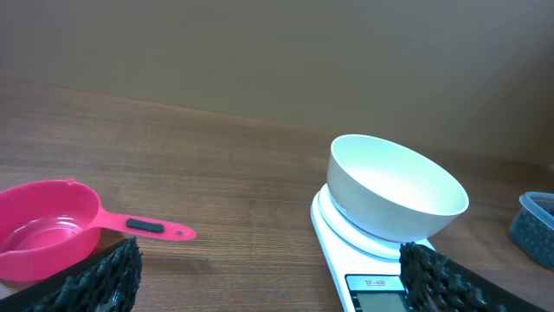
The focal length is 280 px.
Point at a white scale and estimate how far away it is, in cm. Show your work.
Pixel: (362, 256)
Opposite edges: (327, 262), (386, 240)
Size in the image = √((386 - 327)² + (262 - 240)²) = 63 px
True size ≈ 7.2 cm
Distance from the camera = focal length · true size / size in the image = 280 · 7.2 / 63 = 32.0 cm
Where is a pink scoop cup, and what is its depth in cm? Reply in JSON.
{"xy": [54, 217], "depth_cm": 27.6}
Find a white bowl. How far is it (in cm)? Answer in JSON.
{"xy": [377, 198], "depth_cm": 28.0}
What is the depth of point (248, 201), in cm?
38.3
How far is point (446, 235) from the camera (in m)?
0.429
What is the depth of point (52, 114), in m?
0.446
